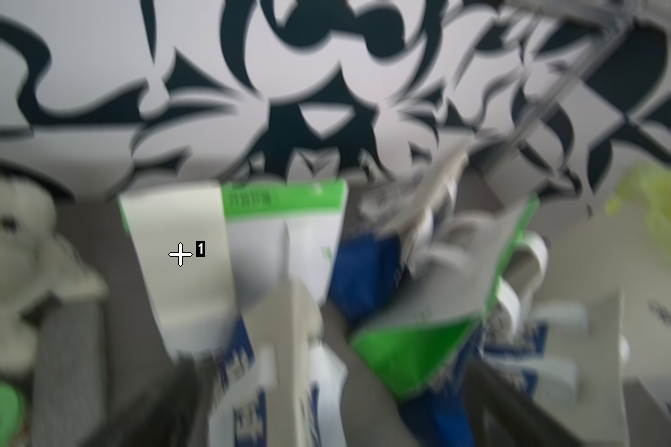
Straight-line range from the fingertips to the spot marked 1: 19.5 cm.
